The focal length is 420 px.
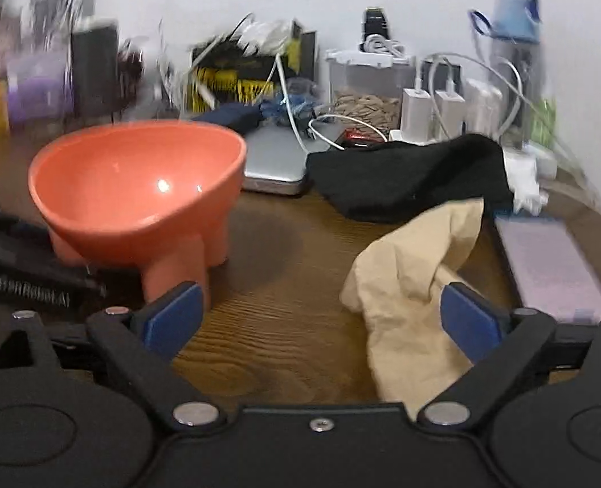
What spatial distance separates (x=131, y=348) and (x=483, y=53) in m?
0.683

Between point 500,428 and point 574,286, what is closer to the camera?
point 500,428

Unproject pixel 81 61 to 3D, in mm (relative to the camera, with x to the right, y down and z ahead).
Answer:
(-348, -275, 554)

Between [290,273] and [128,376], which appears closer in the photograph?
[128,376]

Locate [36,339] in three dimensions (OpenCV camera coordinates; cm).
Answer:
(-5.7, 2.2, 7.7)

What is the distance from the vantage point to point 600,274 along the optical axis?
25.0cm

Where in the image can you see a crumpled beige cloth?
[411,274]

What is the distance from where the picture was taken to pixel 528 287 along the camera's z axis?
23.7 cm

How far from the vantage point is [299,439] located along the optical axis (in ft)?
0.180

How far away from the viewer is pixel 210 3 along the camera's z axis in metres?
0.664

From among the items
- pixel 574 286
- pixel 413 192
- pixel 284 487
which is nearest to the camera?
pixel 284 487

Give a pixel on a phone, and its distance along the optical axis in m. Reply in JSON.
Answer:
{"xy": [548, 268], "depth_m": 0.253}

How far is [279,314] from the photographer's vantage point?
24.1 centimetres

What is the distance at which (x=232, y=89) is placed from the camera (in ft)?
2.037

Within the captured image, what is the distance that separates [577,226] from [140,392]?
1.241 feet

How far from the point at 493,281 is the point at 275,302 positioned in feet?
0.473

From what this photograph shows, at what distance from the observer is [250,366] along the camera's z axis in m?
0.203

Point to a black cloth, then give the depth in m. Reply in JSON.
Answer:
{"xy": [411, 177], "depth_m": 0.356}

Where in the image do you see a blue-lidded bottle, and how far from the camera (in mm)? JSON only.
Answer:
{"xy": [517, 35], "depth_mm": 512}

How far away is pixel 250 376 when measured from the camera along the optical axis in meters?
0.196

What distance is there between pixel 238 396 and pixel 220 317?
6.4 centimetres
